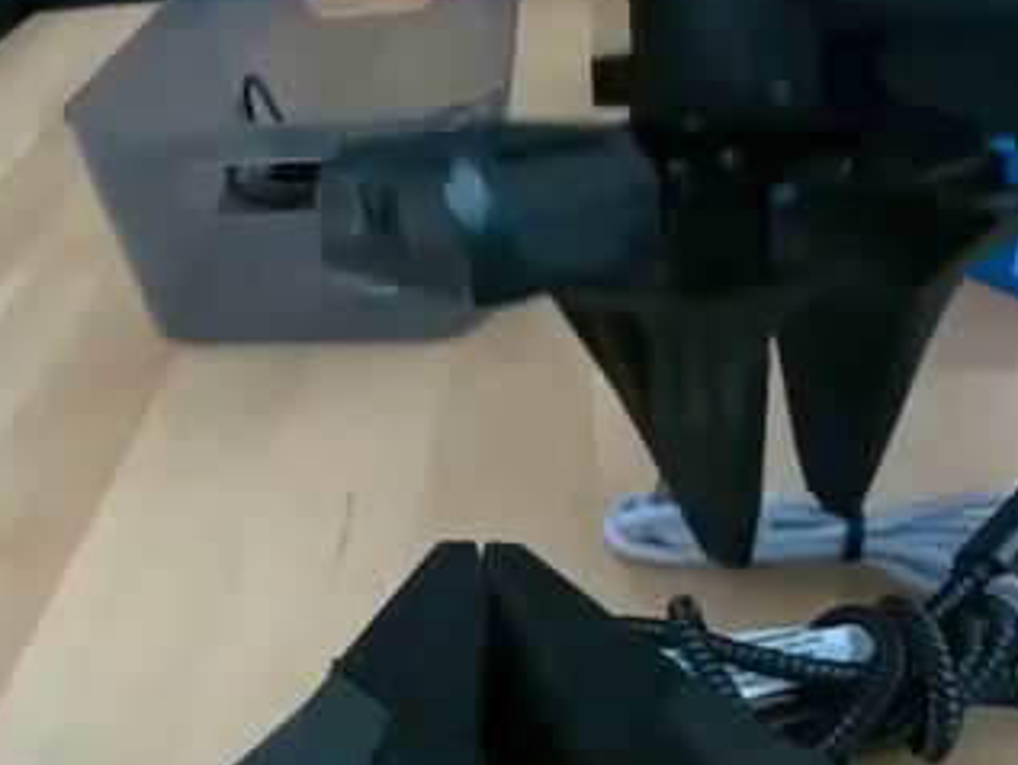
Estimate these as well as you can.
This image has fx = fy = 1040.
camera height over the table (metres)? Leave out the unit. 0.198
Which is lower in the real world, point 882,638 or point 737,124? point 882,638
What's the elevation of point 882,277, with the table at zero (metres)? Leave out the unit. 0.077
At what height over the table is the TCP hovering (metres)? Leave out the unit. 0.115
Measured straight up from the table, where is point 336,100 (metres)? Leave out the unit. 0.021
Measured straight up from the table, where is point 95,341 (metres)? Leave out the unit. 0.000
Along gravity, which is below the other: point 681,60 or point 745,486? point 745,486
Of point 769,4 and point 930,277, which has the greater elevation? point 769,4
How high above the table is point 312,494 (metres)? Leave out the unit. 0.000
